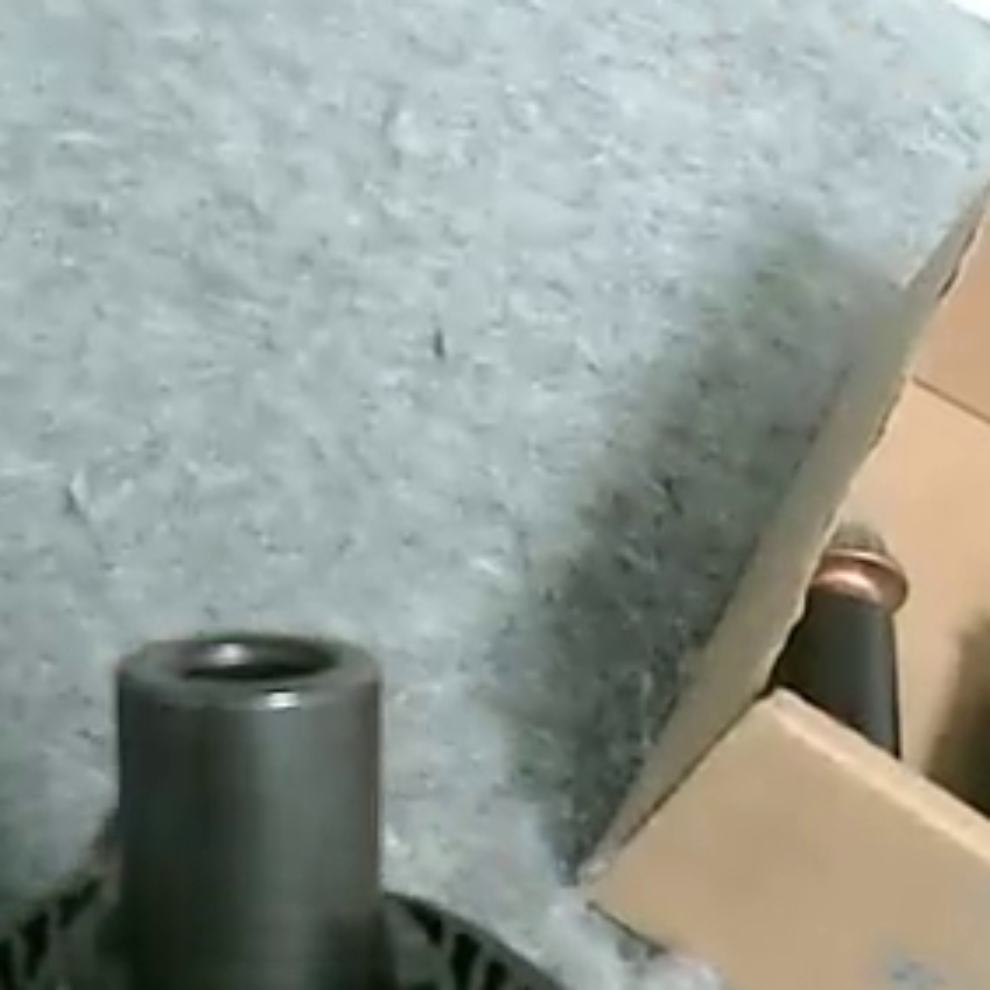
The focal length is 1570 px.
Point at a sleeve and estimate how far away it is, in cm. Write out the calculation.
Pixel: (250, 841)
Opposite edges: (112, 909), (381, 899)
Size in the image = √((381 - 112)² + (909 - 899)²) = 269 px
Actual size ≈ 2.0 cm
Distance from the camera = focal length · actual size / size in the image = 1570 · 2.0 / 269 = 11.7 cm
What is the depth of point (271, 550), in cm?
23.2
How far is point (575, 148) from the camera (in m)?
0.316
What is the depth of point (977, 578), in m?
0.273
